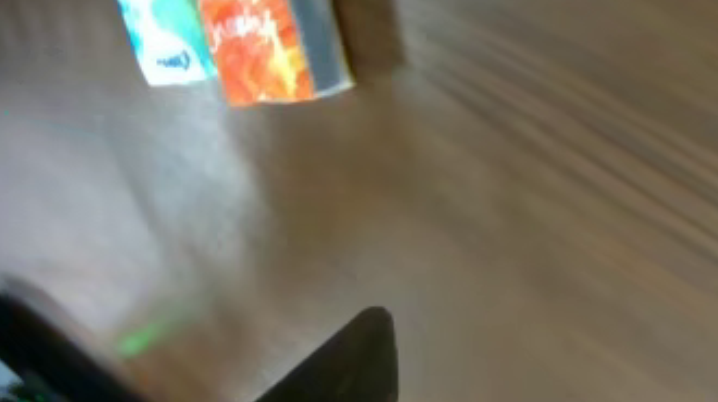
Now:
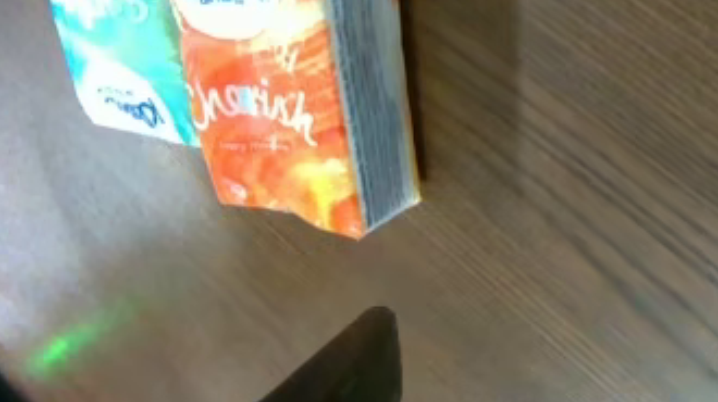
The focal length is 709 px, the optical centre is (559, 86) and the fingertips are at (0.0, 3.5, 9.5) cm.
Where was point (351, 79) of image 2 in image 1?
out of view
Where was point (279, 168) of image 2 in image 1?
[261, 64]
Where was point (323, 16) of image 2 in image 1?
out of view
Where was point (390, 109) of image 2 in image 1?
[322, 19]
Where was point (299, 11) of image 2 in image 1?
out of view
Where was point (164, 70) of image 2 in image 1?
[189, 27]
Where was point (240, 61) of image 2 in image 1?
[231, 1]
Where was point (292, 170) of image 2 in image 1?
[269, 63]
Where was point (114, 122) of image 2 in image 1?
[163, 80]
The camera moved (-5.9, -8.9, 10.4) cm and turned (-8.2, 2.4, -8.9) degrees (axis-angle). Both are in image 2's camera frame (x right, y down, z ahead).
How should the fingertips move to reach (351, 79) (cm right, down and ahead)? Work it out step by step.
Match in image 1: out of view, so can't triangulate
Estimated depth: about 16.2 cm
Right of the camera = (x - centre x) * depth / focal length = (351 - 559) * 16.2 / 709 = -4.8 cm
Down from the camera = (y - centre y) * depth / focal length = (79 - 86) * 16.2 / 709 = -0.2 cm
From the fingertips = (right, down, depth) - fingertips = (-4.8, -0.2, 16.2) - (0.0, 3.5, 9.5) = (-4.8, -3.7, 6.7) cm
Between the fingers? no
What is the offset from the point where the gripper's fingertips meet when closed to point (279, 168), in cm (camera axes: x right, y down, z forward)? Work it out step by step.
Match in image 1: (261, 64)
Lens distortion: small
Without the rotation = (261, 64) rotated by (8.2, -2.4, 8.9) degrees = (235, -90)
Shift in y = -90 - 168 = -258 px
Pixels from centre = -90 - 86 = -176 px
Depth = (focal length * move down - pixels from centre * move ahead) / shift = (709 * (-8.9) - (-176) * 10.4) / (-258) = (-6310.1 - (-1830.4)) / (-258) = -4479.7 / (-258) = 17.4 cm
Right of the camera = (x - centre x) * depth / focal length = (279 - 559) * 17.4 / 709 = -6.9 cm
Down from the camera = (y - centre y) * depth / focal length = (168 - 86) * 17.4 / 709 = 2.0 cm
From the fingertips = (right, down, depth) - fingertips = (-6.9, 2.0, 17.4) - (0.0, 3.5, 9.5) = (-6.9, -1.5, 7.9) cm
Between the fingers? no
